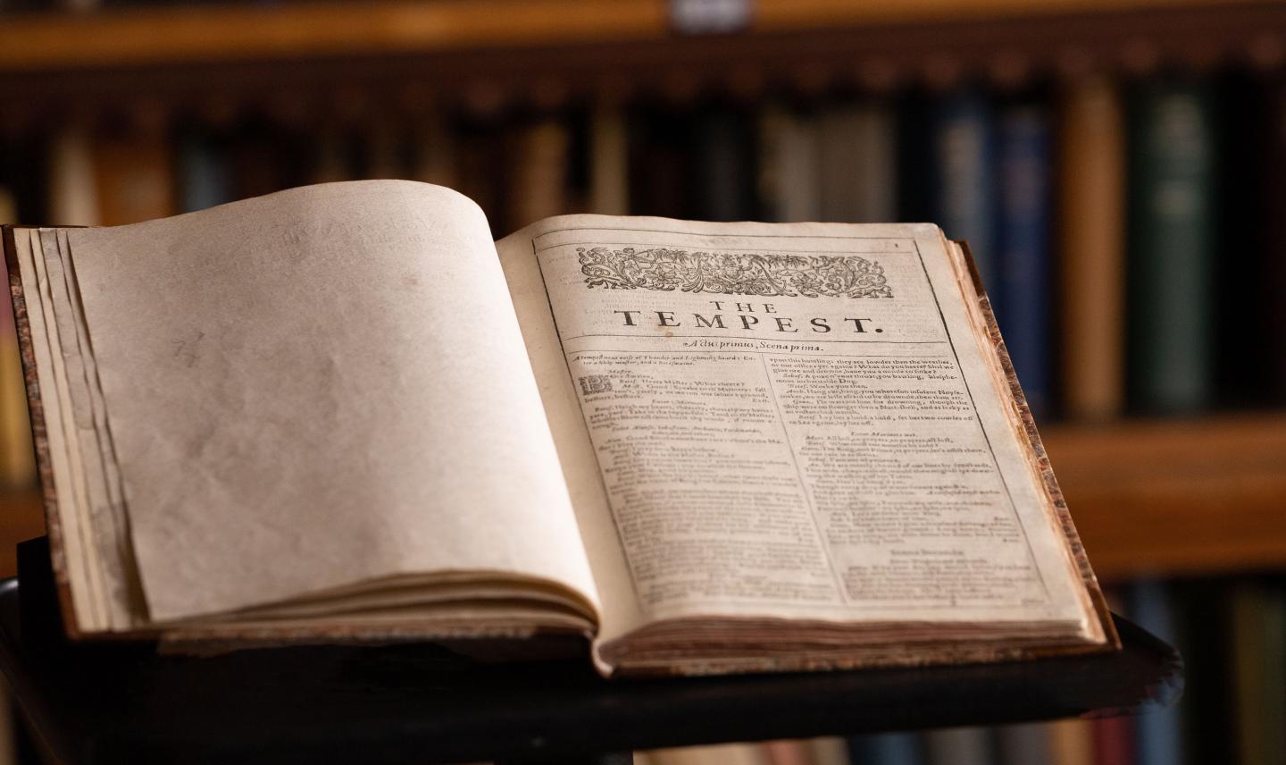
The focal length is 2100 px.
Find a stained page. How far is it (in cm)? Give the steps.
Position in the image: (786, 423)
Opposite edges: (498, 247), (1084, 592)
Span in pixels = sqrt((1084 - 498)^2 + (592 - 247)^2) = 680 px
True span ≈ 30.4 cm
Depth = focal length * true span / span in pixels = 2100 * 30.4 / 680 = 93.9 cm
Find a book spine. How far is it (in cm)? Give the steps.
Position in the image: (1092, 250)
Opposite edges: (1089, 78), (1092, 417)
Span in pixels = sqrt((1092 - 1089)^2 + (417 - 78)^2) = 339 px
True span ≈ 24.3 cm
Depth = focal length * true span / span in pixels = 2100 * 24.3 / 339 = 150.5 cm
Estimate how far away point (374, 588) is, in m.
0.86
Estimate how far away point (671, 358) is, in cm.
95.2
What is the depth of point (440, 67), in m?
1.43
